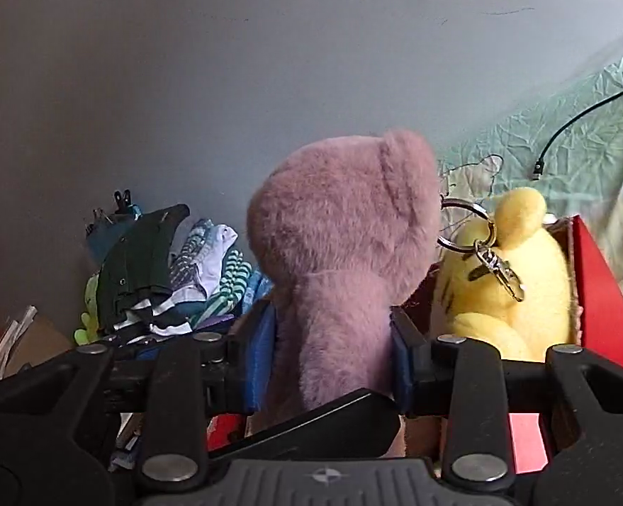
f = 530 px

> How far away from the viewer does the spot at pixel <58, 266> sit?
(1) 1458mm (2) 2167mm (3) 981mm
1
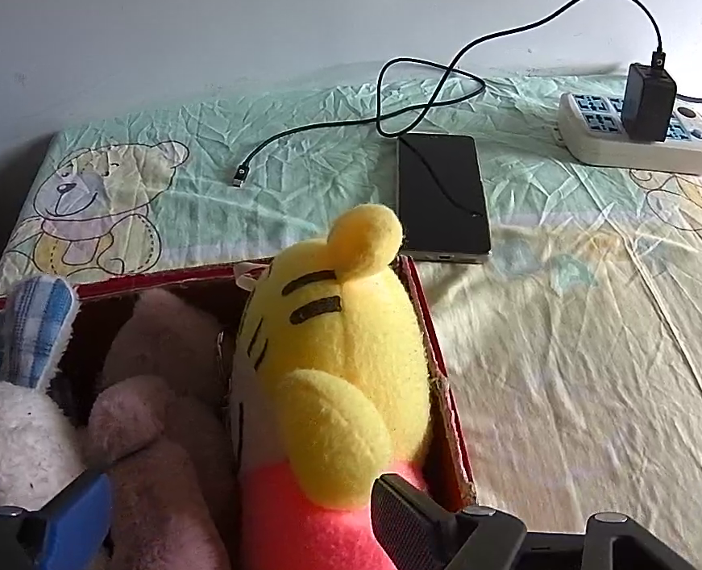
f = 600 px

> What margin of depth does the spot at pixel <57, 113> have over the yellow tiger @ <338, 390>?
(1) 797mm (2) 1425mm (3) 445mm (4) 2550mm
3
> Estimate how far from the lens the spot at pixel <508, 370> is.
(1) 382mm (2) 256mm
1
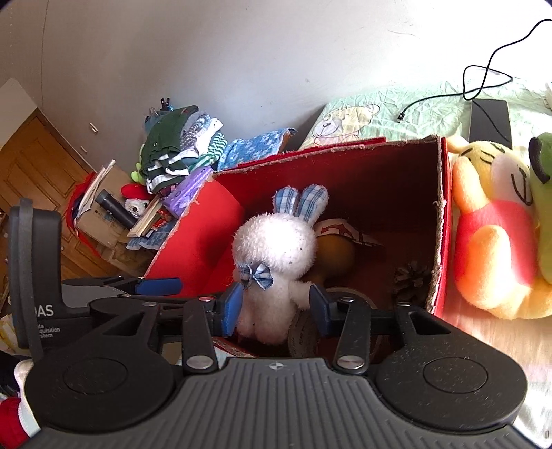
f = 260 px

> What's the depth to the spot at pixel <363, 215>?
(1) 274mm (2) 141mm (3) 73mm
1
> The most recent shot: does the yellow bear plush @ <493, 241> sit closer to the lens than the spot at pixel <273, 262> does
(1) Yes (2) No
1
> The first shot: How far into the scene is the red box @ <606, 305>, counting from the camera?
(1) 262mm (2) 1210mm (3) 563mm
1
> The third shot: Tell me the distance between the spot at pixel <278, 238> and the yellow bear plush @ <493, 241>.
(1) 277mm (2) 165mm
2
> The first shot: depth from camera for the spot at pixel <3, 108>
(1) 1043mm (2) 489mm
1
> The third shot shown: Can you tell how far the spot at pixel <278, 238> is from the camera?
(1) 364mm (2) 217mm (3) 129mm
2
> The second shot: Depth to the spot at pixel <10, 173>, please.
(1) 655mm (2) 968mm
1
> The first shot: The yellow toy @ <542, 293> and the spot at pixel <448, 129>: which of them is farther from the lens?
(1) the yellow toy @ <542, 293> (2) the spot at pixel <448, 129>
2
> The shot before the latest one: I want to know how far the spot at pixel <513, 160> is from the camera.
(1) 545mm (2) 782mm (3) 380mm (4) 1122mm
1
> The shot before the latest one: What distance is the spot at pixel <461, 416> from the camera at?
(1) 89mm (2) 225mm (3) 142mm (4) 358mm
4
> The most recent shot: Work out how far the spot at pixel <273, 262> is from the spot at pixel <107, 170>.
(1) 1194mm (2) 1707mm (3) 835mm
1
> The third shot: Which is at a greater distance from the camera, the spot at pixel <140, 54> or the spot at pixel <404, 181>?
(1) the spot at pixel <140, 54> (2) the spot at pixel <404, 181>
1
